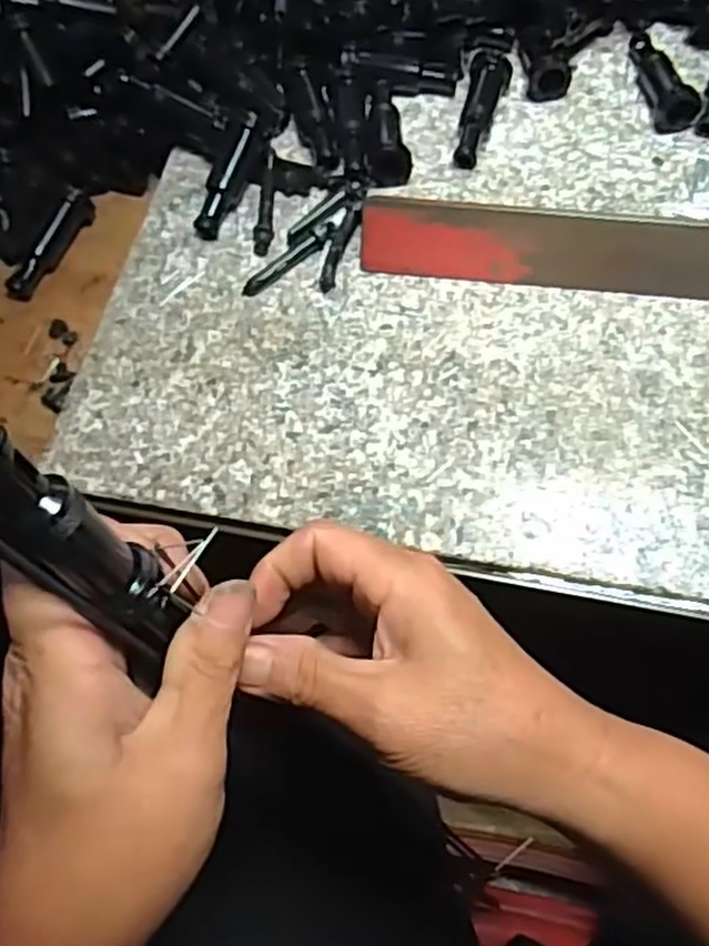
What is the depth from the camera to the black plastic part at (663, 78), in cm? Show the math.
Edges: (641, 30), (681, 132)
Real size across the view: about 6.1 cm
Size in pixels = sqrt((681 - 641)^2 + (132 - 30)^2) = 110 px
Focal length: about 810 px
Distance = focal length * real size / size in pixels = 810 * 6.1 / 110 = 44.9 cm
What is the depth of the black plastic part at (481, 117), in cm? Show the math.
Edges: (494, 50), (472, 169)
Real size across the view: about 6.7 cm
Size in pixels = sqrt((494 - 472)^2 + (169 - 50)^2) = 121 px
Distance = focal length * real size / size in pixels = 810 * 6.7 / 121 = 44.9 cm
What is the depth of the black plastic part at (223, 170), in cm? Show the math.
Edges: (251, 115), (204, 240)
Real size across the view: about 7.0 cm
Size in pixels = sqrt((251 - 204)^2 + (240 - 115)^2) = 134 px
Distance = focal length * real size / size in pixels = 810 * 7.0 / 134 = 42.3 cm
